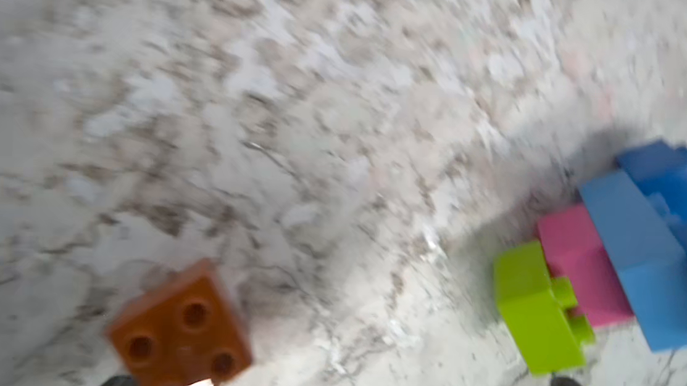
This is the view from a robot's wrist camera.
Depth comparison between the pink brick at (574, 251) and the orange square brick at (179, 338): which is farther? the pink brick
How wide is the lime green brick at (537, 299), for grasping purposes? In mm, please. approximately 25 mm
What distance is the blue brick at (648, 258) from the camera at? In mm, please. approximately 127 mm
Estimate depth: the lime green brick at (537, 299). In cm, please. approximately 14.2 cm
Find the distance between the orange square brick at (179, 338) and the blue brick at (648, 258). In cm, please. approximately 14.2 cm
